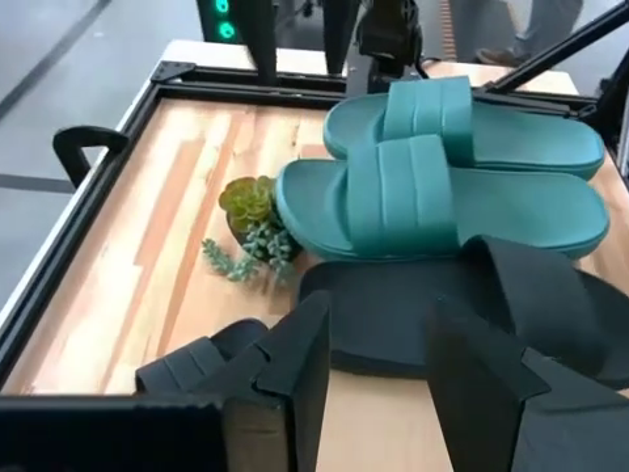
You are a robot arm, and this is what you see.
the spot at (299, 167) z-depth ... 14 inches
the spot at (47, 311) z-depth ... 19 inches
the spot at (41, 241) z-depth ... 66 inches
